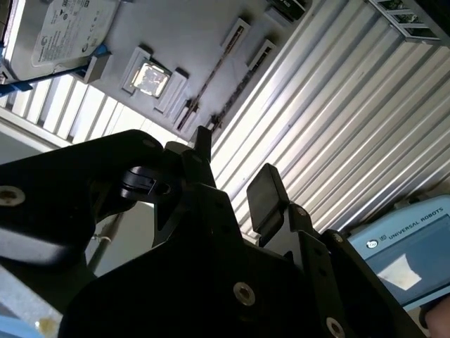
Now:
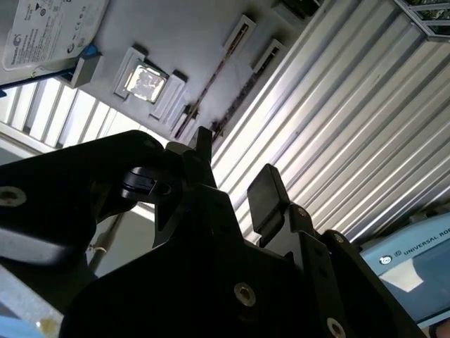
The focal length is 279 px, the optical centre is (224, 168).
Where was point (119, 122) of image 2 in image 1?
[126, 115]
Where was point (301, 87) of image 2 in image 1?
[293, 83]
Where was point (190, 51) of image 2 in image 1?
[192, 51]
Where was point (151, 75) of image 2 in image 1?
[156, 72]
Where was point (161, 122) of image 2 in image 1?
[164, 115]
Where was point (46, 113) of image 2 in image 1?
[59, 107]
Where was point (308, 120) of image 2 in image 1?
[299, 113]
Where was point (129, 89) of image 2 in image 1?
[135, 85]
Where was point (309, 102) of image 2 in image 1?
[299, 97]
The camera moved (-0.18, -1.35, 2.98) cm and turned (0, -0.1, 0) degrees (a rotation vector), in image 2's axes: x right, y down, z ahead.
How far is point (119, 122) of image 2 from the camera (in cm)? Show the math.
Match in image 1: (126, 115)
Lens distortion: small
Without the rotation = (126, 115) rotated by (0, 0.1, 0) degrees = (127, 115)
Parallax in x = 127 − 119 = 8 px, too small to triangulate
Depth by eye ≈ 32.9 cm
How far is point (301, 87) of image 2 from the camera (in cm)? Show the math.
Match in image 1: (293, 83)
Lens distortion: small
Without the rotation = (293, 83) rotated by (0, 0.1, 0) degrees = (294, 83)
Parallax in x = 294 − 301 = -7 px, too small to triangulate
Depth by eye ≈ 30.7 cm
